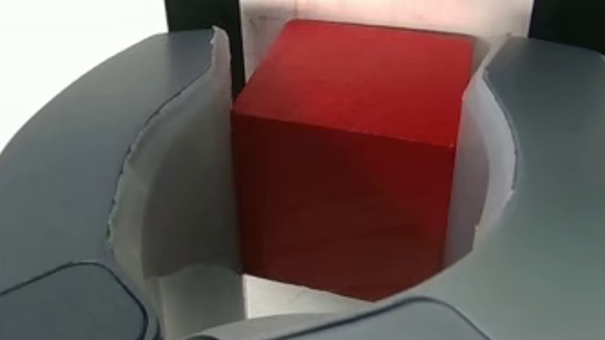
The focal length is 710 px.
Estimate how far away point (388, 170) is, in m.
0.12
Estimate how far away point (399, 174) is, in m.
0.12
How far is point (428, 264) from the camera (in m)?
0.12
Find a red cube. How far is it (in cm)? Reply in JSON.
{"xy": [348, 156], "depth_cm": 11.9}
